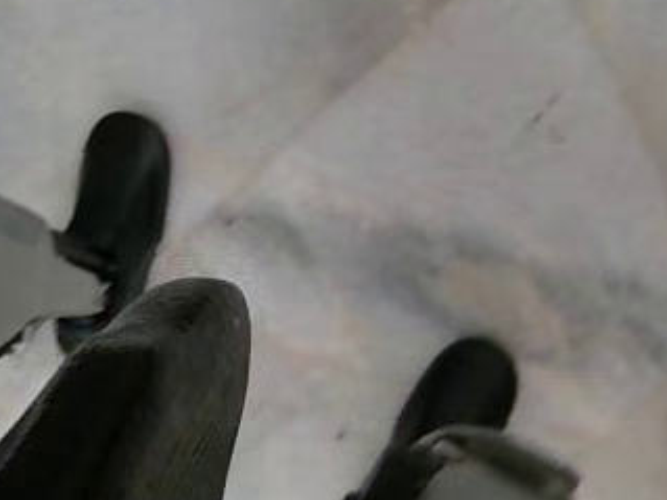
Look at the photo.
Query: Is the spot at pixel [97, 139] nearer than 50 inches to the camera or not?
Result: yes
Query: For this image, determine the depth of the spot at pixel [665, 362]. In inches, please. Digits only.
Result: 23.5
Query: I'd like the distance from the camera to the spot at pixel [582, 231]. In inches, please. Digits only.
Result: 24.0
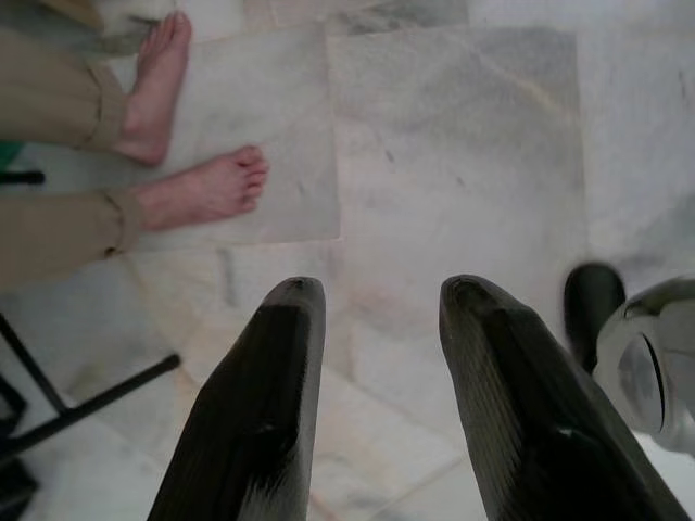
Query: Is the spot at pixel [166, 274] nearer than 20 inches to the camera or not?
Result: no
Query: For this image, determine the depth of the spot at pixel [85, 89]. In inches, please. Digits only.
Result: 21.4
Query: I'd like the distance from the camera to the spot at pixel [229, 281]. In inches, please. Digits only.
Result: 28.3
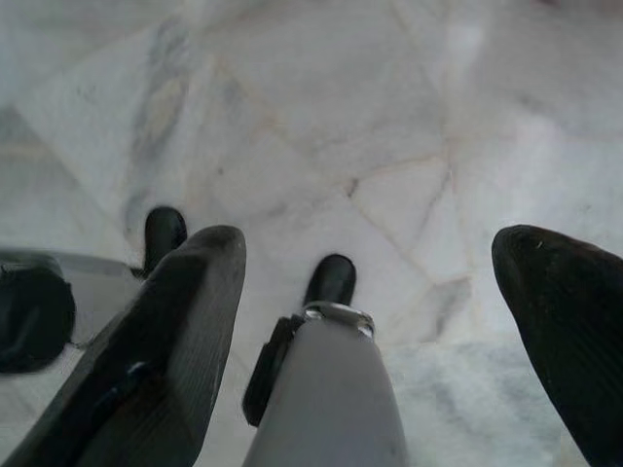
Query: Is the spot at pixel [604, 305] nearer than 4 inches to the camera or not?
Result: yes
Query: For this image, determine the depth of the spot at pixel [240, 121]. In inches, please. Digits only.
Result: 25.7
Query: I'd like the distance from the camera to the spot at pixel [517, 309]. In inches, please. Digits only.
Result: 3.5
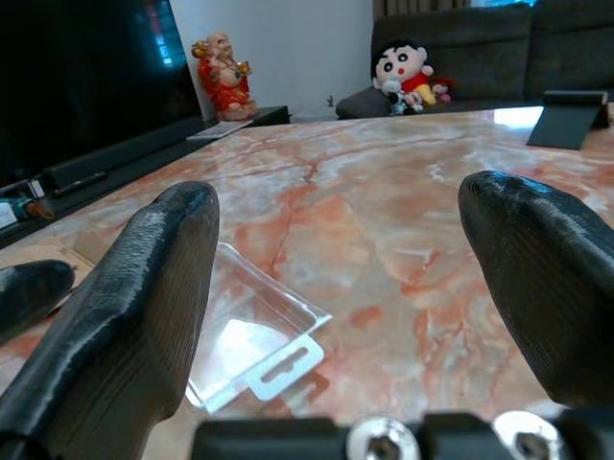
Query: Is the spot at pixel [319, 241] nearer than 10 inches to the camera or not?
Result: no
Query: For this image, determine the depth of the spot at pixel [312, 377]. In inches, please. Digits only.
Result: 9.9
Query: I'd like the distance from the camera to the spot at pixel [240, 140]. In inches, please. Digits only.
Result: 34.1
